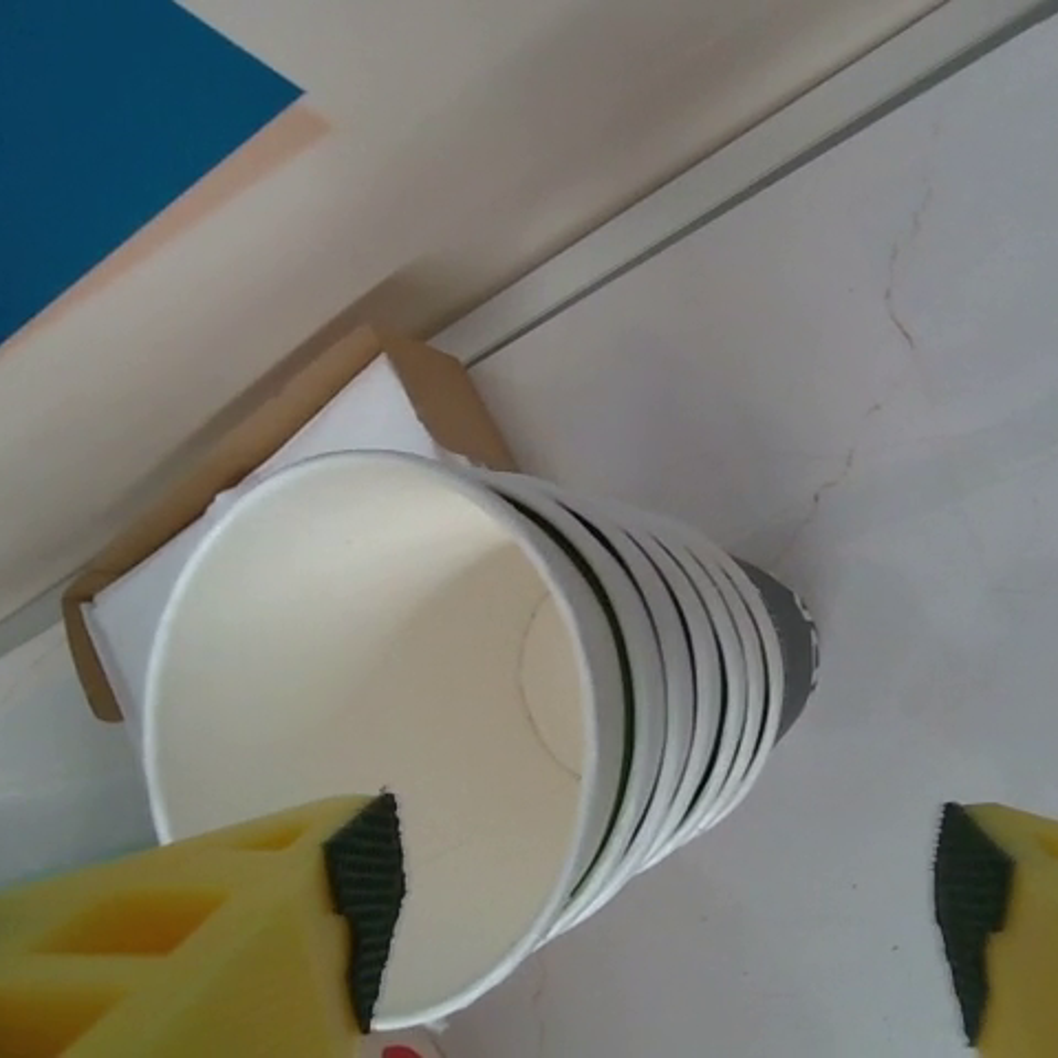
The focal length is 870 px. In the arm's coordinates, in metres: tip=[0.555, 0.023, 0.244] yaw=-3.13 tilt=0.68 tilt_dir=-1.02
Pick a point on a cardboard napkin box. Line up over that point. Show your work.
Cardboard napkin box: pixel (331, 402)
Spot straight below the gripper: (912, 688)
Error right in the image ≈ -0.223 m
Error up in the image ≈ 0.111 m
Image right, in the arm's axes = (cos(yaw), sin(yaw)) = (cos(-3.13), sin(-3.13)) = (-1.000, -0.012)
Image up, in the arm's axes = (-sin(yaw), cos(yaw)) = (0.012, -1.000)
Move = error right × image right + error up × image up = -0.223 × (-1.000, -0.012) + 0.111 × (0.012, -1.000) = (0.224, -0.108) m
New position = tip + move = (0.555, 0.023) + (0.224, -0.108) = (0.779, -0.085) m
Distance to move = √(0.224² + (-0.108)²) = 0.249 m
Lined up to begin with (within 0.02 m)? 0.249 ≥ 0.02, so no
